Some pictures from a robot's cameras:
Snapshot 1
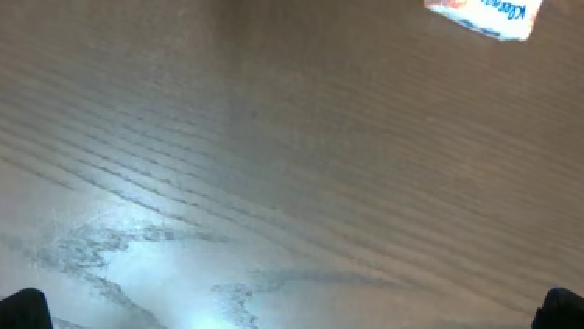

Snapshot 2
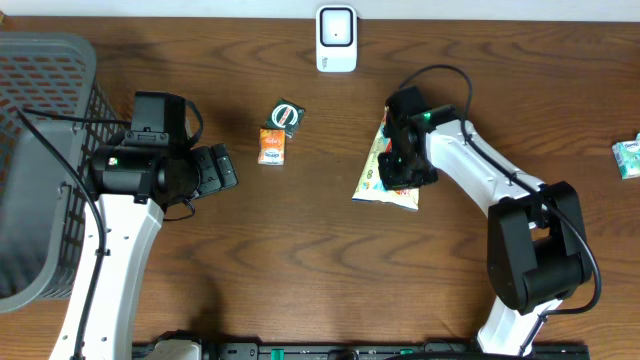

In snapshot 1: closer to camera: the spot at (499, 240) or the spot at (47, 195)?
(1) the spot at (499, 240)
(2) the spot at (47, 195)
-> (2) the spot at (47, 195)
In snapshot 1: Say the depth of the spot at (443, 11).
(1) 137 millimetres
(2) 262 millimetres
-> (2) 262 millimetres
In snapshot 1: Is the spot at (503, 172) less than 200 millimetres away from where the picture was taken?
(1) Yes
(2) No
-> (2) No
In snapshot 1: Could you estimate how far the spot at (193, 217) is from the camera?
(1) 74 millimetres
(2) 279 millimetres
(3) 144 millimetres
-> (2) 279 millimetres
